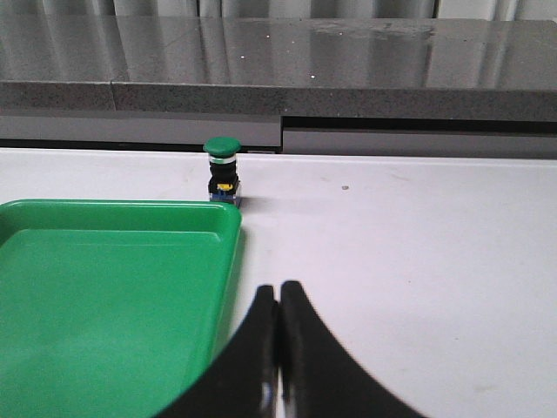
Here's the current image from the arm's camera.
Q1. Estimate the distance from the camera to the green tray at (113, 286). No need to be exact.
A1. Estimated at 37 centimeters.

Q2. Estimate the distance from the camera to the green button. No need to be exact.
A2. Estimated at 44 centimeters.

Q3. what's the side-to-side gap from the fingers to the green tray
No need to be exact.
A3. Looks like 14 centimeters to the left.

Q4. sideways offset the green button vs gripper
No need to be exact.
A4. Estimate: 6 centimeters to the left.

